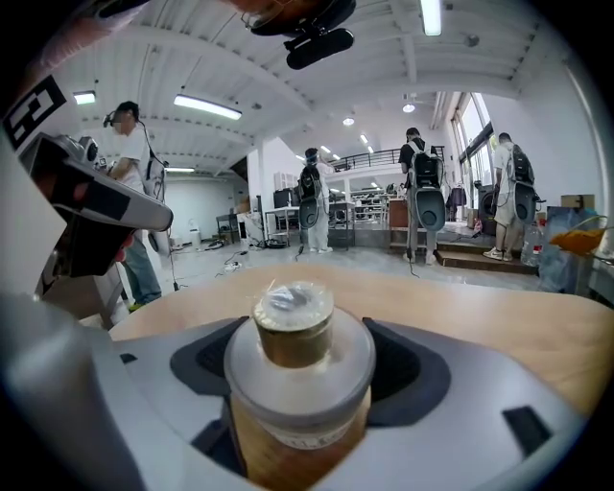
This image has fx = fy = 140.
How much distance separates the camera from point (303, 181)? around 1.92 m
Taking depth into account, what's the distance between point (257, 245) and point (301, 182)? around 1.57 m
Point (301, 182) is how far from the camera? around 1.94 m
I want to know how far point (175, 246) is from the camera. around 3.59 m
Point (410, 190) to point (343, 238), how far? around 1.24 m
Does the gap between the lens and point (191, 159) exceed 7 m? Answer yes or no. no
Which one is deeper in the image, point (343, 238) or point (257, 245)? point (257, 245)
Give me the depth of point (410, 190). around 1.31 m
